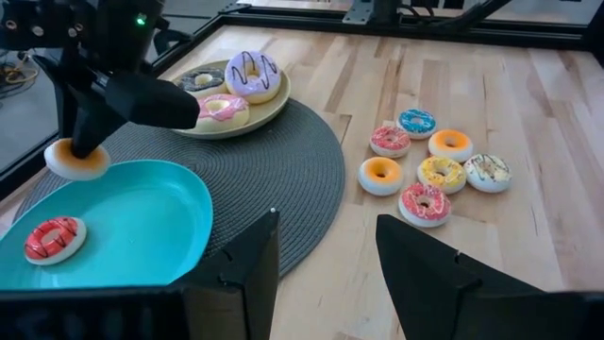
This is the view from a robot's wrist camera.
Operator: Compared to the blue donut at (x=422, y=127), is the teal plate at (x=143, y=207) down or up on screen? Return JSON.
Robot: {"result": "down"}
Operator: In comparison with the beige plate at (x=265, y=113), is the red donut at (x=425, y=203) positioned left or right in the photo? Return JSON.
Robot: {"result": "right"}
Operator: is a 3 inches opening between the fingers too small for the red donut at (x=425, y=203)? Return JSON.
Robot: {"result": false}
